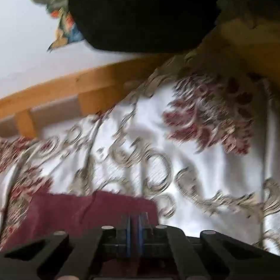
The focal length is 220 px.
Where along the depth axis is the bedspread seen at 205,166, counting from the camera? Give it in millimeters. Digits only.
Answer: 263
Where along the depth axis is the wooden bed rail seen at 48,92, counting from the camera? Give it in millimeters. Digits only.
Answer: 525
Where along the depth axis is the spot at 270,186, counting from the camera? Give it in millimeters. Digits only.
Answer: 205
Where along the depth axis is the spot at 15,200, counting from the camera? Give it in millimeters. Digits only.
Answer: 331
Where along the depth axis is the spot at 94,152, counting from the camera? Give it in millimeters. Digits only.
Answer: 378
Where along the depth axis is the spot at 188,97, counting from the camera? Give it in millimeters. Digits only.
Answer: 347
